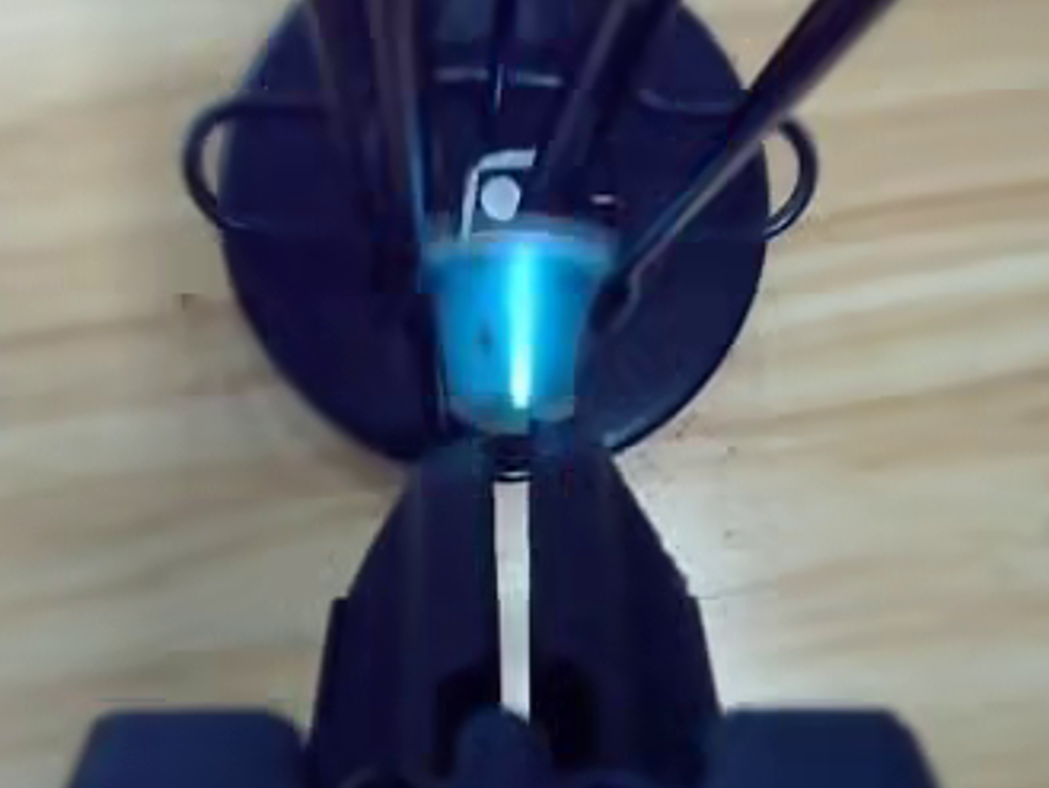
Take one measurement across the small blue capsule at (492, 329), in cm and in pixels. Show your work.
True span ≈ 2.6 cm
Opposite edges: (438, 337), (587, 317)
Span in the image = √((587 − 438)² + (337 − 317)²) = 150 px
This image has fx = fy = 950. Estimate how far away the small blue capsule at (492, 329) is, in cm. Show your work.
Depth = focal length × true span ÷ span in the image = 950 × 2.6 ÷ 150 = 16.5 cm
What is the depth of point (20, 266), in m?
0.19
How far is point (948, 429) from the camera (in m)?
0.20
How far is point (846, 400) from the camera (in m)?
0.20
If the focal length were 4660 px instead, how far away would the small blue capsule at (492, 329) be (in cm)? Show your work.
Depth = focal length × true span ÷ span in the image = 4660 × 2.6 ÷ 150 = 80.8 cm
